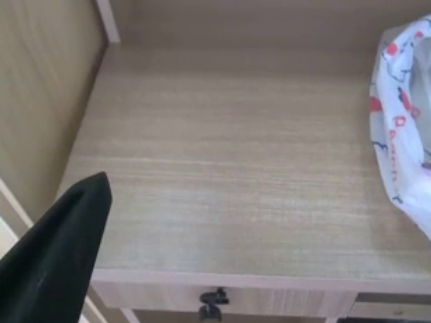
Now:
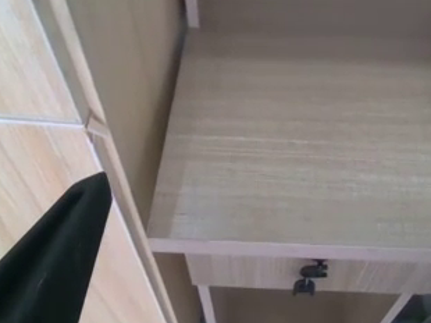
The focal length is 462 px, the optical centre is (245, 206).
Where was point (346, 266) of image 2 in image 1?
[253, 293]
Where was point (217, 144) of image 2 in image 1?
[121, 165]
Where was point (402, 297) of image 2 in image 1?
[328, 319]
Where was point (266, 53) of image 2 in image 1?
[185, 69]
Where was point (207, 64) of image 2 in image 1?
[123, 81]
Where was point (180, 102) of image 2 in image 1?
[89, 121]
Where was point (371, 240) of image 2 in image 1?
[267, 267]
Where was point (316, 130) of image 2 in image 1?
[225, 150]
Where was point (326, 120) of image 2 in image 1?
[236, 139]
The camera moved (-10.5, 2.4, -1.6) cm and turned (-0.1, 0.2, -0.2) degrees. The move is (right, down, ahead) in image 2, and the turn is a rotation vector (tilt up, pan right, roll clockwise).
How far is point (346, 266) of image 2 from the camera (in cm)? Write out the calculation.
Match in image 1: (253, 293)
Lens distortion: small
Without the rotation = (253, 293) rotated by (0.1, -0.2, 0.2) degrees = (251, 292)
Disparity in x = 251 - 346 = -95 px
Pixels from centre = 251 - 245 = 6 px
Depth = (focal length * move right - pixels from centre * move ahead) / disparity = (462 * (-10.5) - 6 * (-1.6)) / (-95) = (-4851 - (-9.6)) / (-95) = -4841.4 / (-95) = 51.0 cm
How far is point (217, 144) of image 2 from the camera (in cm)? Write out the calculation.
Match in image 1: (121, 165)
Lens distortion: small
Without the rotation = (121, 165) rotated by (0.1, -0.2, 0.2) degrees = (119, 164)
Disparity in x = 119 - 217 = -98 px
Pixels from centre = 119 - 245 = -126 px
Depth = (focal length * move right - pixels from centre * move ahead) / disparity = (462 * (-10.5) - (-126) * (-1.6)) / (-98) = (-4851 - 201.6) / (-98) = -5052.6 / (-98) = 51.6 cm
